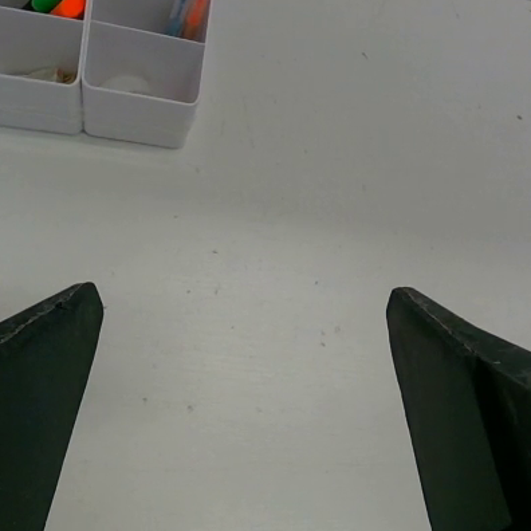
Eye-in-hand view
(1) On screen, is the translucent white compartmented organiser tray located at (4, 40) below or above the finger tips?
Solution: above
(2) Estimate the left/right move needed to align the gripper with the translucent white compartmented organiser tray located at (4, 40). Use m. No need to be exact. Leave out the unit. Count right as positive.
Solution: -0.20
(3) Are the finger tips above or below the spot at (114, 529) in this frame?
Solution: above
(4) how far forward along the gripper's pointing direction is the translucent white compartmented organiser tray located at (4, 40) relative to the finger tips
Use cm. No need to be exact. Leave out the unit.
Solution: 31
